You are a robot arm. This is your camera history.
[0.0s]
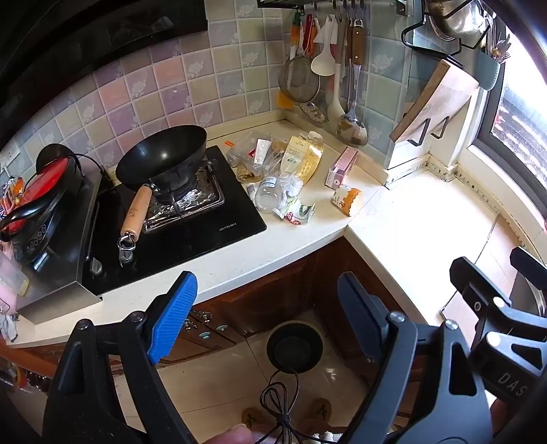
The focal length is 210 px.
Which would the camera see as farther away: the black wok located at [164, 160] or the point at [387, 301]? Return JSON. {"answer": "black wok located at [164, 160]"}
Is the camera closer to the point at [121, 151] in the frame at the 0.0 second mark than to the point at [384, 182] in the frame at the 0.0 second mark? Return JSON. {"answer": false}
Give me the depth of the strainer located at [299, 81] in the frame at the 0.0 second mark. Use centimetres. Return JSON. {"answer_cm": 59}
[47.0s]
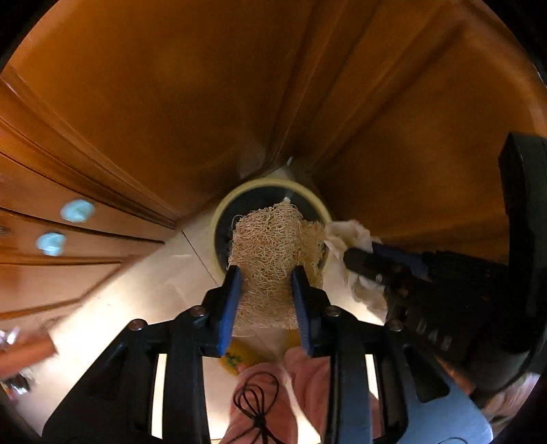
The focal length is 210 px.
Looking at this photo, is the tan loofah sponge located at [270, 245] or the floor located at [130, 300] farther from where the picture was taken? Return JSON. {"answer": "floor"}
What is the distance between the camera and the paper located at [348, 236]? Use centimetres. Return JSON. {"answer_cm": 18}
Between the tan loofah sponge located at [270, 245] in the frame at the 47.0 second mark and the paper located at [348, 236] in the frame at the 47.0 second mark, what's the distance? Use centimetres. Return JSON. {"answer_cm": 8}
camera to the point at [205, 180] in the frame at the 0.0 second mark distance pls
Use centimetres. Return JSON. {"answer_cm": 57}
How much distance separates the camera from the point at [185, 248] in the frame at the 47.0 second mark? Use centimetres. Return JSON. {"answer_cm": 62}
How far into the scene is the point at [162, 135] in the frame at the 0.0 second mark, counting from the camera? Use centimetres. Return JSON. {"answer_cm": 53}
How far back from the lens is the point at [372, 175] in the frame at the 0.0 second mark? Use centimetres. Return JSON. {"answer_cm": 57}
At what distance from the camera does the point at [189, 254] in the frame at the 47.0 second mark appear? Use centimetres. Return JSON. {"answer_cm": 61}
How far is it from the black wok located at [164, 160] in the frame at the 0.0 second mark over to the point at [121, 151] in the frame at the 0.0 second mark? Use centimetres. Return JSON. {"answer_cm": 31}
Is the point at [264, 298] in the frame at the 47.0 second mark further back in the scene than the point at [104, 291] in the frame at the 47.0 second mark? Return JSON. {"answer": false}
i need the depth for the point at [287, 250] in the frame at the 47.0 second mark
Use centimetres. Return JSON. {"answer_cm": 13}
